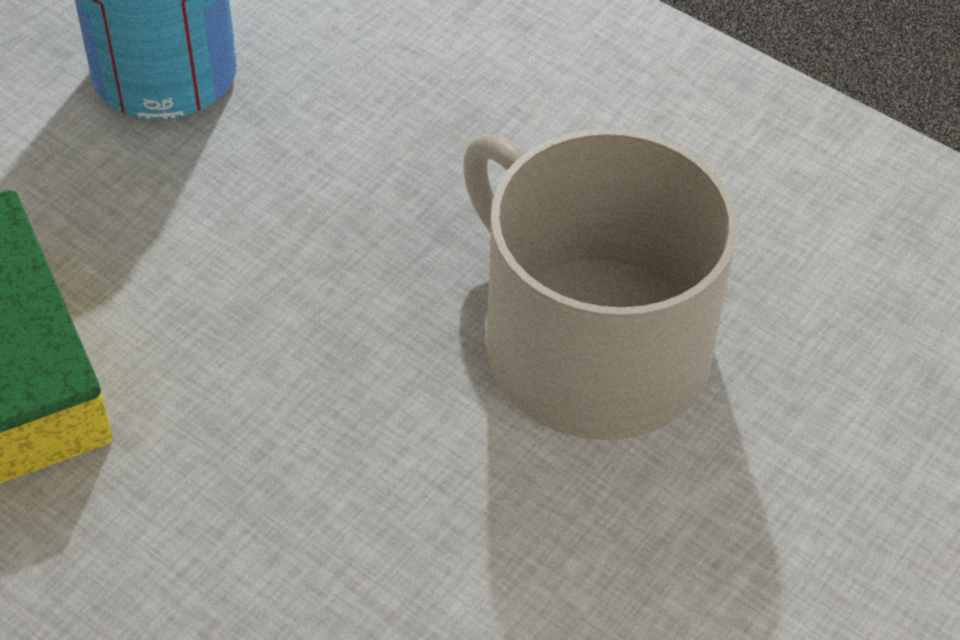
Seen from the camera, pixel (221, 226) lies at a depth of 29.8 in.
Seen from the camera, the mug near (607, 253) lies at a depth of 29.1 in.
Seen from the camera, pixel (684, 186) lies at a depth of 27.2 in.
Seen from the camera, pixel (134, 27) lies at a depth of 29.3 in.
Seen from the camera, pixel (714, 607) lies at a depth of 25.5 in.
